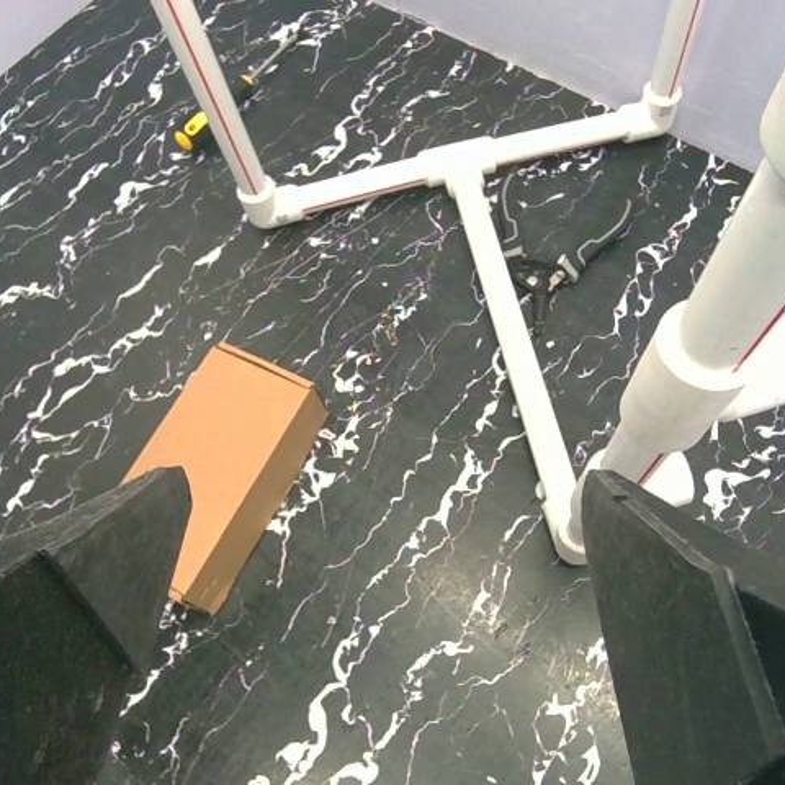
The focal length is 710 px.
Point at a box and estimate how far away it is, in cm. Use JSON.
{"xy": [244, 421], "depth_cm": 53.2}
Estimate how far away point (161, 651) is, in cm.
51.8
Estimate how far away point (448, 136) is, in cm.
69.9
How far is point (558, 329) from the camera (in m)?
0.600
